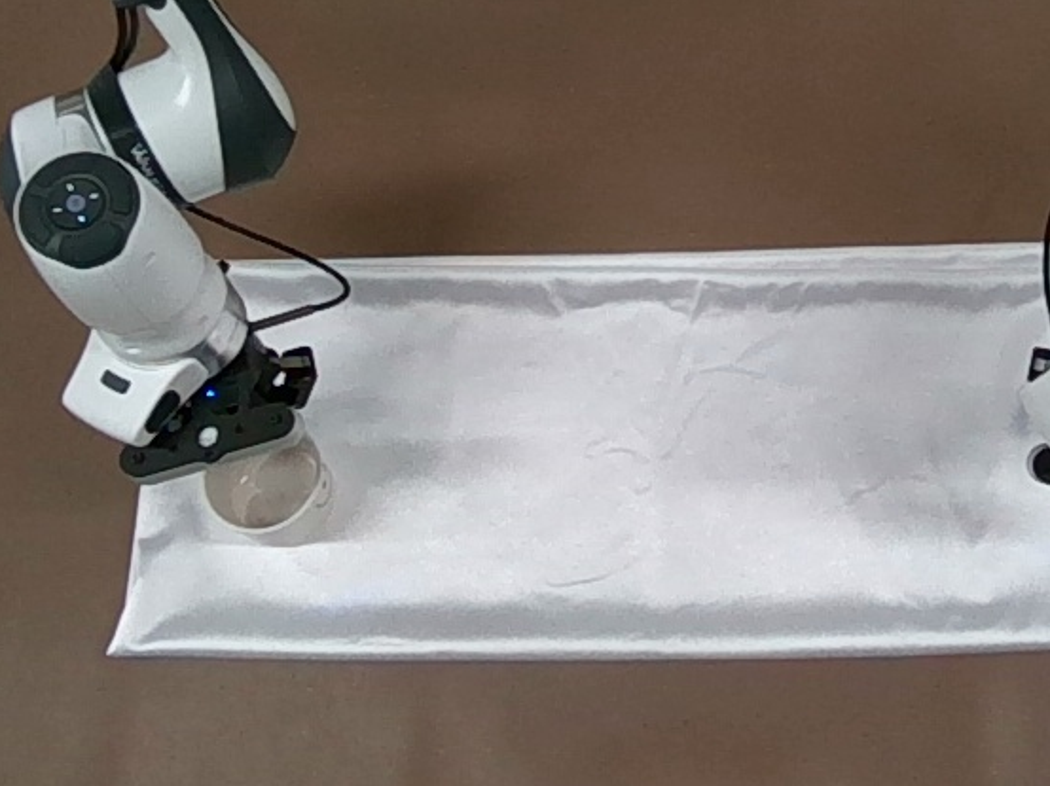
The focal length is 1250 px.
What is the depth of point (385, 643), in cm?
100.8
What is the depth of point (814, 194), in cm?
114.6
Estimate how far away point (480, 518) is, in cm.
104.8
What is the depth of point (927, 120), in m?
1.17
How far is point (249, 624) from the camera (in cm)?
101.4
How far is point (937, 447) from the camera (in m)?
1.06
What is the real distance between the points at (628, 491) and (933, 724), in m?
0.31
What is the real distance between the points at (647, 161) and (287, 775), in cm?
59.9
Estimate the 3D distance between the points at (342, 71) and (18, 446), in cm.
44.2
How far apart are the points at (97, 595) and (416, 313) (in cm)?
34.8
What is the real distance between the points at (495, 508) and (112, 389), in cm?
34.2
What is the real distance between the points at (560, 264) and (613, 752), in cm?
41.0
